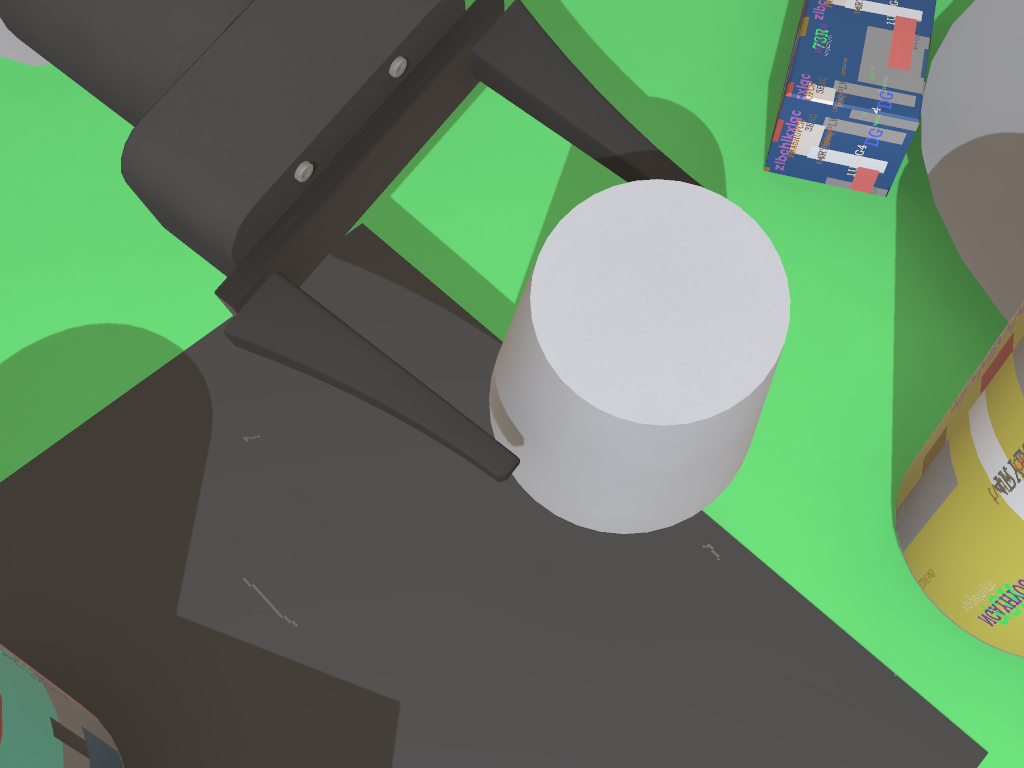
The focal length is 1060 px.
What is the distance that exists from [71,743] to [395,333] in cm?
16.1

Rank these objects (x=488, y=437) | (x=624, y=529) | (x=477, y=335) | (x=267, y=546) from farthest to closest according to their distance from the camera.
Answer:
(x=477, y=335)
(x=267, y=546)
(x=624, y=529)
(x=488, y=437)

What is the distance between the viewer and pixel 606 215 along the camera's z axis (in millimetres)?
216

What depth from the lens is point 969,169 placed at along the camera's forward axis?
1.206 feet

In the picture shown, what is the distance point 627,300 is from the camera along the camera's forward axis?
0.694 ft

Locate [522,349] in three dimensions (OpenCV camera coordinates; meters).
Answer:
(0.002, -0.007, 0.227)

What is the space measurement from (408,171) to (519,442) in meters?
0.162

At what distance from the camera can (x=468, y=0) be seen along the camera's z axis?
1.440ft

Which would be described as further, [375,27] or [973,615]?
[973,615]

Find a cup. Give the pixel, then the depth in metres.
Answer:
(640,356), 0.209 metres

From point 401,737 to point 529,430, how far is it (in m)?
0.097

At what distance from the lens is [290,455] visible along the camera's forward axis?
0.329 meters

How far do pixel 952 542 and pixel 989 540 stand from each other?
1.6cm

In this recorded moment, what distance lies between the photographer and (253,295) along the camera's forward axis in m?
0.251

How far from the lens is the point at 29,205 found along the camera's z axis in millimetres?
382

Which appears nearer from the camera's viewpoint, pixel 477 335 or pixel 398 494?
pixel 398 494

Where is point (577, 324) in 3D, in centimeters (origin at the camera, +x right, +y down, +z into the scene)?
(1.3, -1.2, 21.0)

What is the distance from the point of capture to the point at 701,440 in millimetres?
218
